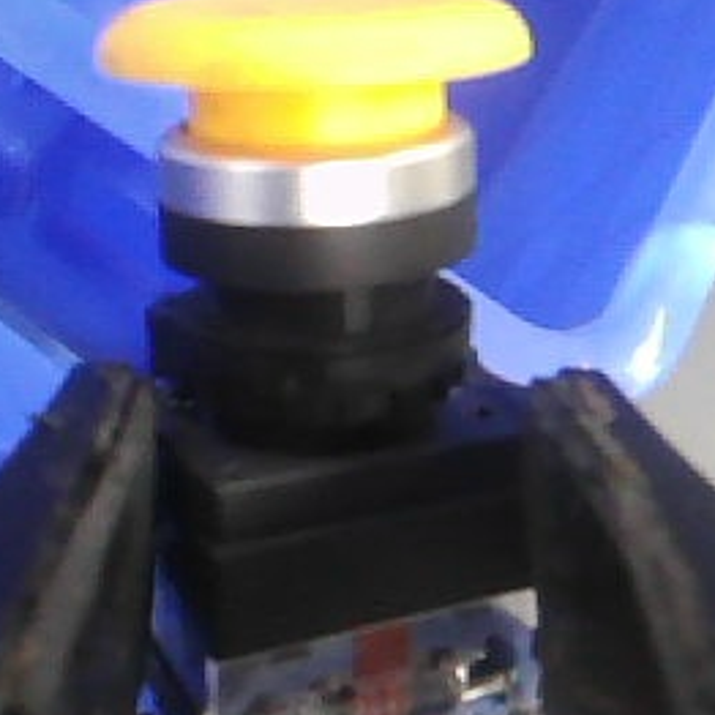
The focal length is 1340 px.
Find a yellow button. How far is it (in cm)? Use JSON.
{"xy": [334, 66], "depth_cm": 10.6}
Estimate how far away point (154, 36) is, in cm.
11.1
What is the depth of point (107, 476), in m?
0.093
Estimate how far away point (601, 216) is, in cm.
27.3
